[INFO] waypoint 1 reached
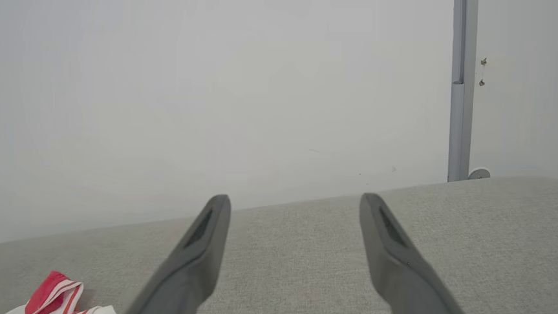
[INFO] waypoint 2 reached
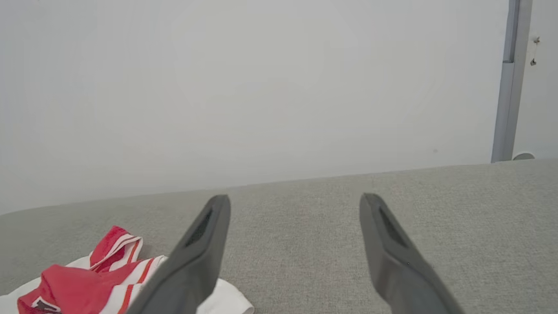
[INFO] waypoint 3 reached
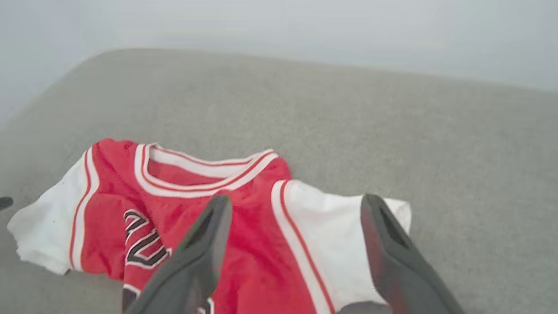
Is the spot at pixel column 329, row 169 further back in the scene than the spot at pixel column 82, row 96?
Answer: nope
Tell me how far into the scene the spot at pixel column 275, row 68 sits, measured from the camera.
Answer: 18 inches
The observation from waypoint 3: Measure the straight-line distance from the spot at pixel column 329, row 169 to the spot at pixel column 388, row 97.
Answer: 5 inches
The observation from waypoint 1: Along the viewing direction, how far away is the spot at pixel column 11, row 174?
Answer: 25 inches
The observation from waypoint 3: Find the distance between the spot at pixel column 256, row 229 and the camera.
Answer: 10 inches
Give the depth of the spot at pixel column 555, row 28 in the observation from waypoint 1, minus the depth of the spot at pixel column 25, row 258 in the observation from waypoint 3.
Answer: 8 inches
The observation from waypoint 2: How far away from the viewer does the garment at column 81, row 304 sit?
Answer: 8 inches
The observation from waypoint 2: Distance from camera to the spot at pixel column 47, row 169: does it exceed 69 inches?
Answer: nope
